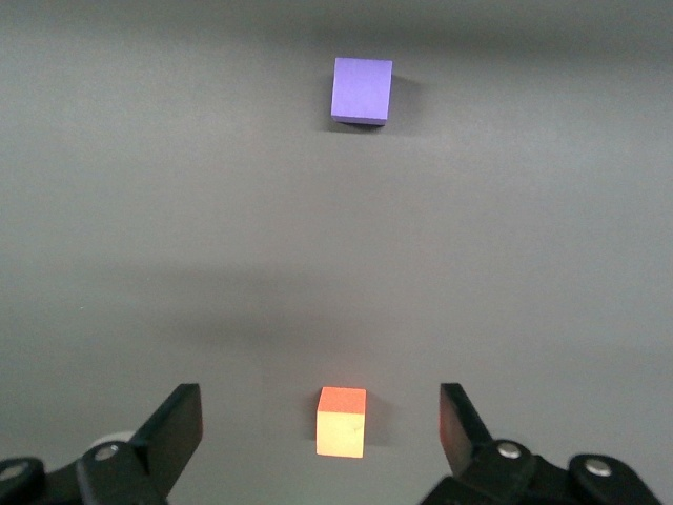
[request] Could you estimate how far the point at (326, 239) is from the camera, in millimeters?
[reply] 529
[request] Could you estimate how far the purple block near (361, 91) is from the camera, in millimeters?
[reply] 439
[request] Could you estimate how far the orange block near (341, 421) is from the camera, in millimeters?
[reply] 513
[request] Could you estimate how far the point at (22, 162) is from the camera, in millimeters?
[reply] 543
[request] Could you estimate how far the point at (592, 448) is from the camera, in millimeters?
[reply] 554
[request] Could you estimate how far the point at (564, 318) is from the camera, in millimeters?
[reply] 524
